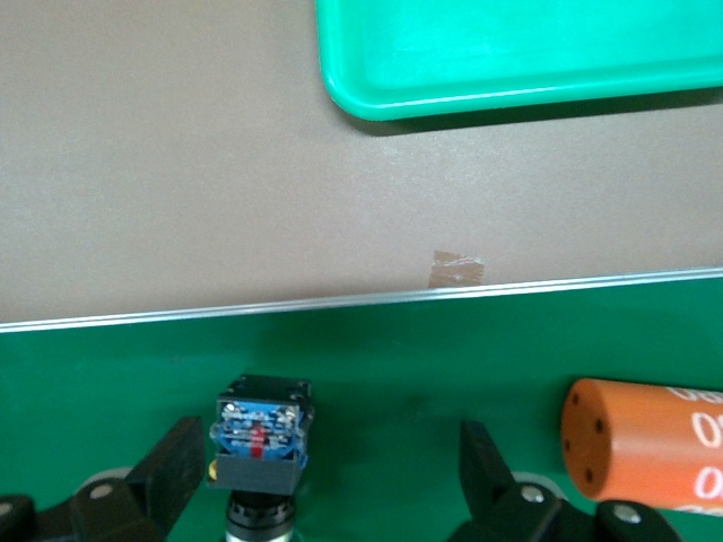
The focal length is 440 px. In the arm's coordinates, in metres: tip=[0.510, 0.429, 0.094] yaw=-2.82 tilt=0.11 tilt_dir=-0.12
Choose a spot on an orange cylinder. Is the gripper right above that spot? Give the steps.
Orange cylinder: pixel (641, 443)
Going straight down, the gripper lands at: (346, 402)
Gap right in the image ≈ 0.109 m
Gap up in the image ≈ -0.002 m
Image right, in the arm's axes = (cos(yaw), sin(yaw)) = (cos(-2.82), sin(-2.82)) = (-0.949, -0.316)
Image up, in the arm's axes = (-sin(yaw), cos(yaw)) = (0.316, -0.949)
Move = gap right × image right + gap up × image up = 0.109 × (-0.949, -0.316) + (-0.002) × (0.316, -0.949) = (-0.104, -0.033) m
Target = tip + move = (0.510, 0.429) + (-0.104, -0.033) = (0.406, 0.396) m
Distance to move = √((-0.104)² + (-0.033)²) = 0.109 m
Lined up (within 0.02 m)? 0.109 ≥ 0.02, so no
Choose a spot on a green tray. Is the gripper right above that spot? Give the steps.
Green tray: pixel (400, 59)
Going straight down, the gripper lands at: (346, 402)
Gap right in the image ≈ 0.026 m
Gap up in the image ≈ 0.172 m
Image right, in the arm's axes = (cos(yaw), sin(yaw)) = (cos(-2.82), sin(-2.82)) = (-0.949, -0.316)
Image up, in the arm's axes = (-sin(yaw), cos(yaw)) = (0.316, -0.949)
Move = gap right × image right + gap up × image up = 0.026 × (-0.949, -0.316) + 0.172 × (0.316, -0.949) = (0.030, -0.171) m
Target = tip + move = (0.510, 0.429) + (0.030, -0.171) = (0.540, 0.258) m
Distance to move = √(0.030² + (-0.171)²) = 0.174 m
Lined up (within 0.02 m)? 0.174 ≥ 0.02, so no
